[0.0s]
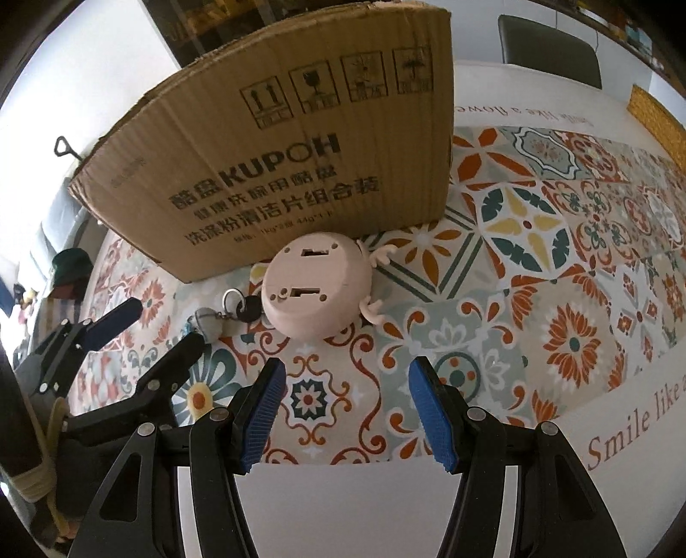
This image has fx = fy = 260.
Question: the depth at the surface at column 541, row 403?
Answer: roughly 12.1 cm

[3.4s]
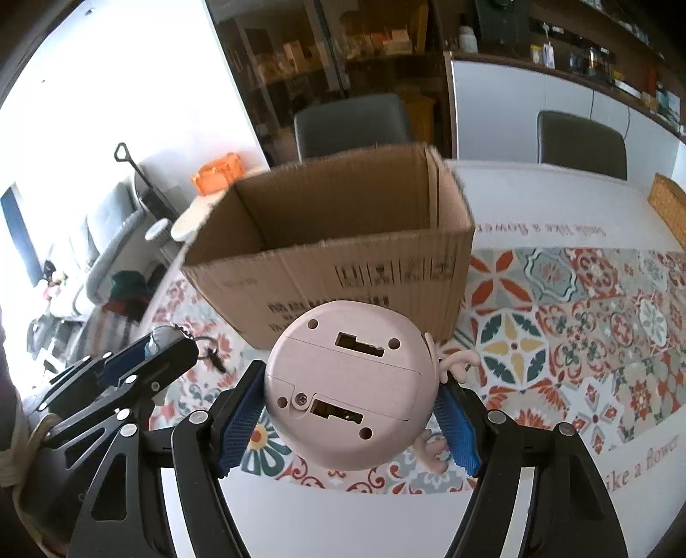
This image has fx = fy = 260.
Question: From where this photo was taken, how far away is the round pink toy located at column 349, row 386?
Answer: roughly 9.1 cm

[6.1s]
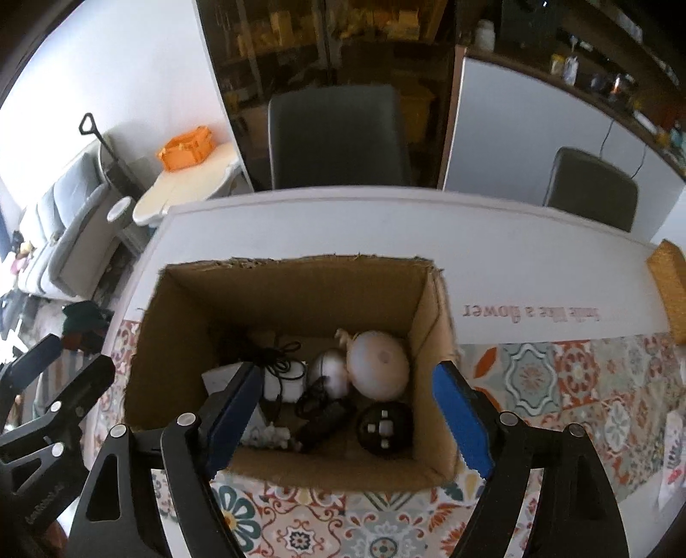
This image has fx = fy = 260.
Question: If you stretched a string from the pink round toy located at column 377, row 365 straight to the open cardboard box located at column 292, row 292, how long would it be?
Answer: roughly 10.3 cm

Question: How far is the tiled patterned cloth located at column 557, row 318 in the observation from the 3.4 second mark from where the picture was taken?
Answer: roughly 24.2 cm

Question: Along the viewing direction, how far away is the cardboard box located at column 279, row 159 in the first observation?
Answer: roughly 11.9 cm

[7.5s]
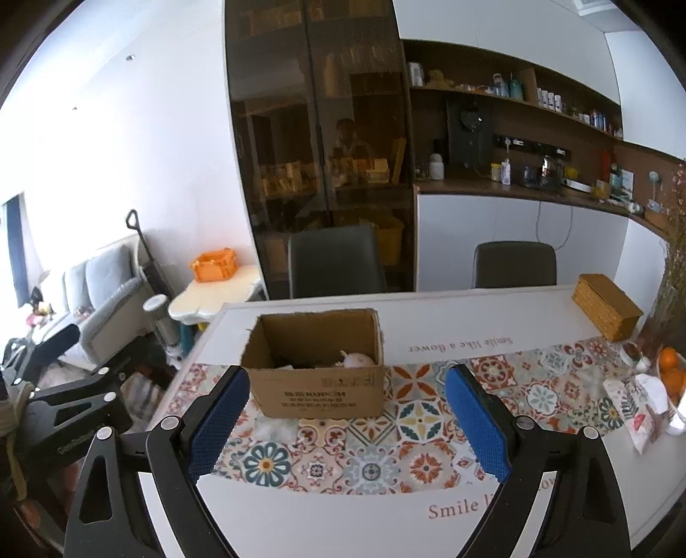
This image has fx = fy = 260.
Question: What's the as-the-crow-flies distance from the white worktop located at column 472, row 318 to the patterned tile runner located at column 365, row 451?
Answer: roughly 47.0 cm

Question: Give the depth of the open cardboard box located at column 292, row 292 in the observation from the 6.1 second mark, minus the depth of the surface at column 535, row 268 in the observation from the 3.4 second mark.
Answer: -6.7 cm

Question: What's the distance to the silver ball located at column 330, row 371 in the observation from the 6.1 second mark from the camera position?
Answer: roughly 25.8 cm

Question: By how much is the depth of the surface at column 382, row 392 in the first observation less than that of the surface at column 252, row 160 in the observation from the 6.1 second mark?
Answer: 87.2 cm

